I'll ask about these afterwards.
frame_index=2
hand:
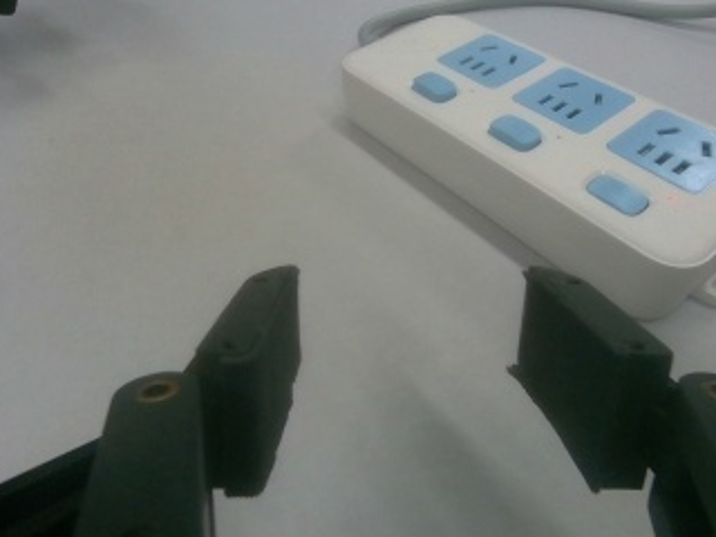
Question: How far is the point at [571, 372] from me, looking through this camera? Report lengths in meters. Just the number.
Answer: 0.080

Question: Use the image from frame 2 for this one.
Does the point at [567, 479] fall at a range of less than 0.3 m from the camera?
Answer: Yes

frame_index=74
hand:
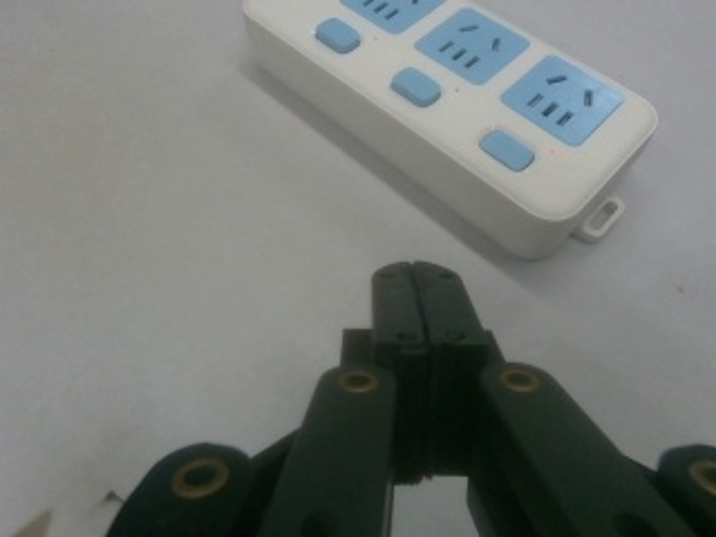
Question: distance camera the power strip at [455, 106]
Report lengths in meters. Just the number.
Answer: 0.174

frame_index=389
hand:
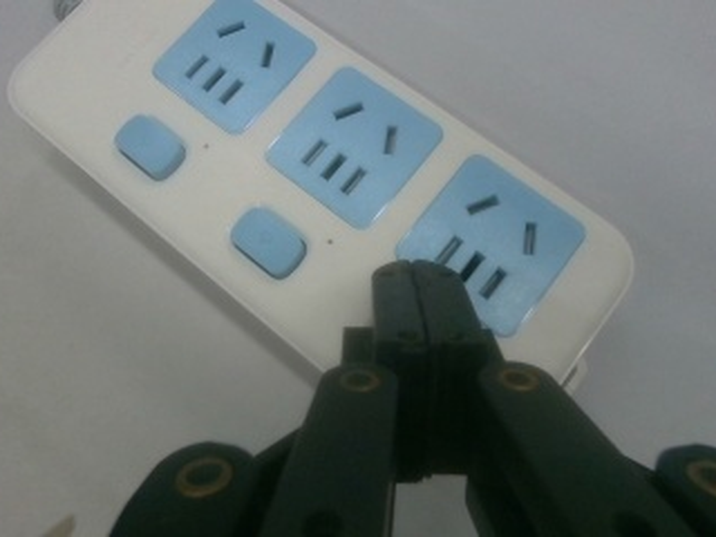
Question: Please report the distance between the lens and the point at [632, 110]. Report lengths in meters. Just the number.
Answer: 0.149

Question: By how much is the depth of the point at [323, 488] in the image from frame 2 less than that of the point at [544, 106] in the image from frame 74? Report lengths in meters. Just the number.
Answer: 0.041

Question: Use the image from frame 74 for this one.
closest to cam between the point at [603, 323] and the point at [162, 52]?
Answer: point at [603, 323]

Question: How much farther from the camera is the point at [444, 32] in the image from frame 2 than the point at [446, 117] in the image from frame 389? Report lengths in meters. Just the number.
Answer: 0.102

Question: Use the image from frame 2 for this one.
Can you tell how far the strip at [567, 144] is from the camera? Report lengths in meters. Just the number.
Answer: 0.166

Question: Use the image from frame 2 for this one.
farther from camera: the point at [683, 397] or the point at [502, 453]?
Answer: point at [502, 453]

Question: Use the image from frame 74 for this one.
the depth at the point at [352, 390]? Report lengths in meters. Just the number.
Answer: 0.070

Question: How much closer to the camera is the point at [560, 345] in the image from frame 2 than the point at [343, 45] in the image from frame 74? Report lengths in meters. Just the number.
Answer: 0.104

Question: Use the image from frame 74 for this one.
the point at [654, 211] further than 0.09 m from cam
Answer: Yes

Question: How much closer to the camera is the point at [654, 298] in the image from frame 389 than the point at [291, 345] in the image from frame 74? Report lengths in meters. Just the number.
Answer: 0.030

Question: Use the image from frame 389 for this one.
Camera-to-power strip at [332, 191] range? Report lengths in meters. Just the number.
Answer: 0.120

